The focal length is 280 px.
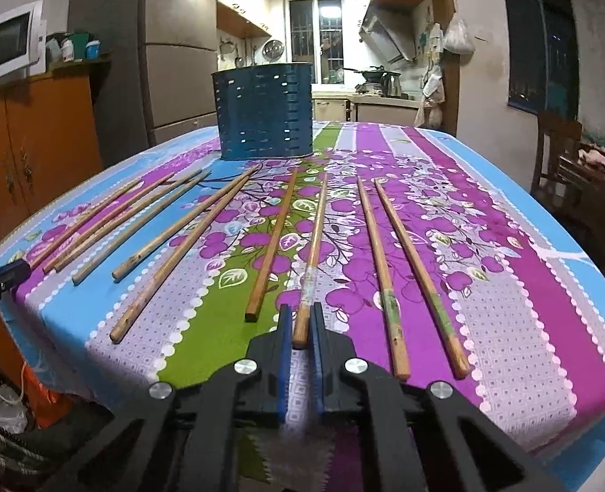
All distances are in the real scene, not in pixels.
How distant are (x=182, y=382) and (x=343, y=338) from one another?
73 millimetres

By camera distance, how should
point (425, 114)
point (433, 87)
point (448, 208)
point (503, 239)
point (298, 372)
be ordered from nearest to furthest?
point (298, 372), point (503, 239), point (448, 208), point (433, 87), point (425, 114)

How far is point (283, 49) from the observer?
2.877m

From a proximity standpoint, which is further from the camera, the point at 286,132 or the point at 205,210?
the point at 286,132

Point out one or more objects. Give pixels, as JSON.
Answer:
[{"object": "wooden chair", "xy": [557, 149]}]

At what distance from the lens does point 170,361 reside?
0.111m

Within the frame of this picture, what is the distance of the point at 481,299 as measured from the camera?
13.5 centimetres

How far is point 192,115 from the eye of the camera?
108.1 centimetres

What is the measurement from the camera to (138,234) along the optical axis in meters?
0.216

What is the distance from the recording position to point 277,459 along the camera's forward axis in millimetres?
81

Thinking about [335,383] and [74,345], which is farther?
[74,345]

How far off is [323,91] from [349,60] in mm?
626

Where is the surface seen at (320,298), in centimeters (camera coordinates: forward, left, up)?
(14.7, -1.0, -2.8)

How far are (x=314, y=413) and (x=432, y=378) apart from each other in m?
0.053

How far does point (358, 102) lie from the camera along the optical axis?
1.554 meters

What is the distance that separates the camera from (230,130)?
376 mm

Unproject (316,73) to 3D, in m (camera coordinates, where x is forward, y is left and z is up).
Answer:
(3.113, -0.185, 2.284)

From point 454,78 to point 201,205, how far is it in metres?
1.578
